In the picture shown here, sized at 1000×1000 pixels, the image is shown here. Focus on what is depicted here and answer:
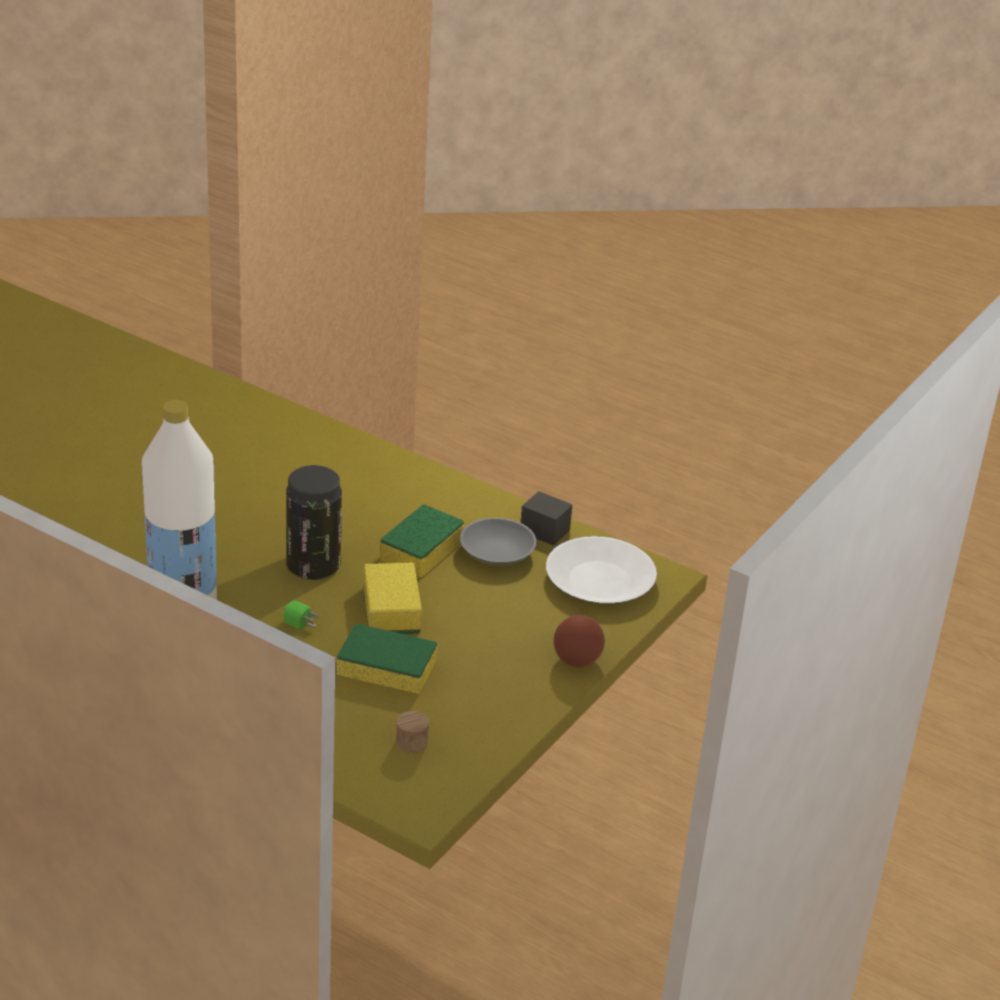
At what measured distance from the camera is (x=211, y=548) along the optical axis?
8.148ft

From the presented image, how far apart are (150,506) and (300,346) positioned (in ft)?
4.149

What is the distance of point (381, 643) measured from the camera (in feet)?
8.092

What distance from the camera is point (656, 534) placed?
4104 millimetres

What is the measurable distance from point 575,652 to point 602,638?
0.042 metres

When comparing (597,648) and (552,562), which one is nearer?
(597,648)

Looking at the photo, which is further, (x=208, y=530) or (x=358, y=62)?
(x=358, y=62)

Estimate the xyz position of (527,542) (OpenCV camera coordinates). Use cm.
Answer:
(3.8, 5.9, 269.7)

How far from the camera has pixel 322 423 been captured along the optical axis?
9.668 feet

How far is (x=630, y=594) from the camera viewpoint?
261.7 cm

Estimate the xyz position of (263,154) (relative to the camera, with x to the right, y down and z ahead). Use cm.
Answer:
(-40.8, -59.6, 334.0)

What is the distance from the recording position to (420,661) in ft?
8.010

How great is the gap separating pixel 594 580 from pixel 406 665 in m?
0.344

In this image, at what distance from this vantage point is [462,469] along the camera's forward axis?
4.264 m

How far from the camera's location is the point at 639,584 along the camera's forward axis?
2639mm

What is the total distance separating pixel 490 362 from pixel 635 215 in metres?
0.934

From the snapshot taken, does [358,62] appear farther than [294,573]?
Yes

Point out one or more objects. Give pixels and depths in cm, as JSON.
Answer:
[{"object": "plug", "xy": [298, 615], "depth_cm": 251.5}, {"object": "jar", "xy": [313, 522], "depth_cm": 256.0}]
